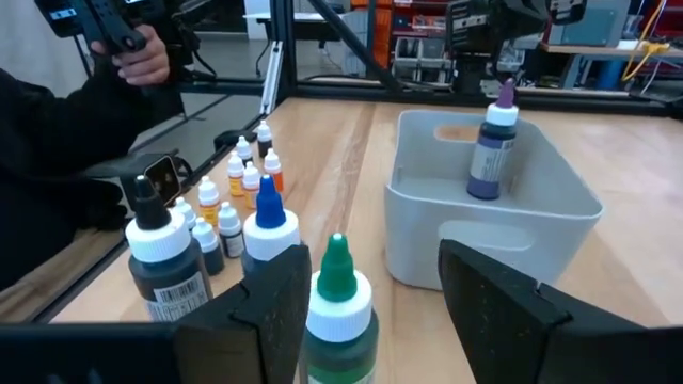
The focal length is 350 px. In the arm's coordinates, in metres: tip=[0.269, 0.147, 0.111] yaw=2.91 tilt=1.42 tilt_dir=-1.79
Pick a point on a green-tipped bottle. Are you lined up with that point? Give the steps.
Green-tipped bottle: pixel (343, 324)
Spot straight below the gripper: (375, 353)
Offset right in the picture ~ -0.012 m
Offset up in the picture ~ -0.001 m
Picture right, in the arm's axes = (cos(yaw), sin(yaw)) = (cos(2.91), sin(2.91)) = (-0.973, 0.230)
Picture up, in the arm's axes = (-sin(yaw), cos(yaw)) = (-0.230, -0.973)
Move = offset right * picture right + offset up * picture up = -0.012 * (-0.973, 0.230) + (-0.001) * (-0.230, -0.973) = (0.012, -0.002) m
New position = tip + move = (0.269, 0.147) + (0.012, -0.002) = (0.281, 0.145) m
Distance to move = sqrt(0.012**2 + (-0.002)**2) = 0.012 m
Lined up (within 0.02 m)? 0.012 < 0.02, so yes
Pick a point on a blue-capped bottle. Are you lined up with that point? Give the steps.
Blue-capped bottle: pixel (271, 224)
Spot straight below the gripper: (375, 353)
Offset right in the picture ~ -0.047 m
Offset up in the picture ~ 0.052 m
Picture right, in the arm's axes = (cos(yaw), sin(yaw)) = (cos(2.91), sin(2.91)) = (-0.973, 0.230)
Picture up, in the arm's axes = (-sin(yaw), cos(yaw)) = (-0.230, -0.973)
Move = offset right * picture right + offset up * picture up = -0.047 * (-0.973, 0.230) + 0.052 * (-0.230, -0.973) = (0.034, -0.061) m
New position = tip + move = (0.269, 0.147) + (0.034, -0.061) = (0.303, 0.086) m
Distance to move = sqrt(0.034**2 + (-0.061)**2) = 0.070 m
Lined up (within 0.02 m)? 0.070 >= 0.02, so no
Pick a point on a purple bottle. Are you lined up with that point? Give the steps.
Purple bottle: pixel (496, 132)
Spot straight below the gripper: (375, 353)
Offset right in the picture ~ 0.135 m
Offset up in the picture ~ 0.234 m
Picture right, in the arm's axes = (cos(yaw), sin(yaw)) = (cos(2.91), sin(2.91)) = (-0.973, 0.230)
Picture up, in the arm's axes = (-sin(yaw), cos(yaw)) = (-0.230, -0.973)
Move = offset right * picture right + offset up * picture up = 0.135 * (-0.973, 0.230) + 0.234 * (-0.230, -0.973) = (-0.185, -0.197) m
New position = tip + move = (0.269, 0.147) + (-0.185, -0.197) = (0.084, -0.050) m
Distance to move = sqrt((-0.185)**2 + (-0.197)**2) = 0.270 m
Lined up (within 0.02 m)? 0.270 >= 0.02, so no
